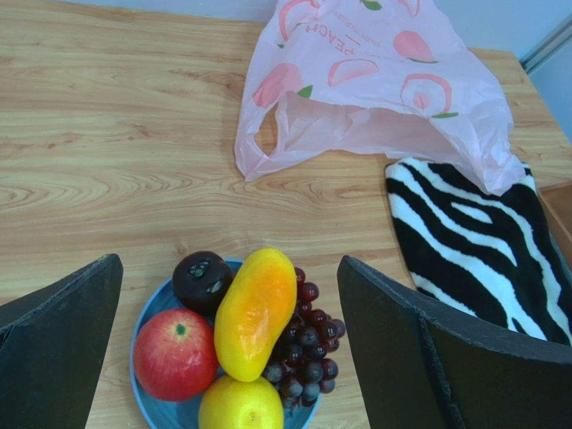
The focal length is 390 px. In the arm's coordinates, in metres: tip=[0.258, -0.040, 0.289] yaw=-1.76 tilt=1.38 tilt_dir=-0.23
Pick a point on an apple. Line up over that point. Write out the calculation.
Apple: pixel (174, 353)
Spot straight below the gripper: (174, 353)
Offset right in the picture ~ 0.001 m
Offset up in the picture ~ 0.000 m
Picture right, in the arm's axes = (cos(yaw), sin(yaw)) = (cos(-1.76), sin(-1.76)) = (-0.188, -0.982)
Picture up, in the arm's axes = (-sin(yaw), cos(yaw)) = (0.982, -0.188)
Move = offset right * picture right + offset up * picture up = 0.001 * (-0.188, -0.982) + 0.000 * (0.982, -0.188) = (0.000, -0.001) m
New position = tip + move = (0.258, -0.040) + (0.000, -0.001) = (0.258, -0.041) m
Distance to move = sqrt(0.000**2 + (-0.001)**2) = 0.001 m
Lined up before the move (within 0.02 m)? 0.001 < 0.02, so yes
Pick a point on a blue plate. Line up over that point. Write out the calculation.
Blue plate: pixel (161, 412)
Spot straight below the gripper: (174, 353)
Offset right in the picture ~ -0.002 m
Offset up in the picture ~ -0.042 m
Picture right, in the arm's axes = (cos(yaw), sin(yaw)) = (cos(-1.76), sin(-1.76)) = (-0.188, -0.982)
Picture up, in the arm's axes = (-sin(yaw), cos(yaw)) = (0.982, -0.188)
Move = offset right * picture right + offset up * picture up = -0.002 * (-0.188, -0.982) + (-0.042) * (0.982, -0.188) = (-0.041, 0.010) m
New position = tip + move = (0.258, -0.040) + (-0.041, 0.010) = (0.217, -0.030) m
Distance to move = sqrt((-0.041)**2 + 0.010**2) = 0.042 m
Lined up before the move (within 0.02 m)? 0.042 >= 0.02, so no
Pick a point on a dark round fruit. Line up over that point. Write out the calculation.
Dark round fruit: pixel (328, 364)
Spot straight below the gripper: (174, 353)
Offset right in the picture ~ 0.148 m
Offset up in the picture ~ 0.000 m
Picture right, in the arm's axes = (cos(yaw), sin(yaw)) = (cos(-1.76), sin(-1.76)) = (-0.188, -0.982)
Picture up, in the arm's axes = (-sin(yaw), cos(yaw)) = (0.982, -0.188)
Move = offset right * picture right + offset up * picture up = 0.148 * (-0.188, -0.982) + 0.000 * (0.982, -0.188) = (-0.028, -0.145) m
New position = tip + move = (0.258, -0.040) + (-0.028, -0.145) = (0.230, -0.185) m
Distance to move = sqrt((-0.028)**2 + (-0.145)**2) = 0.148 m
Lined up before the move (within 0.02 m)? 0.148 >= 0.02, so no
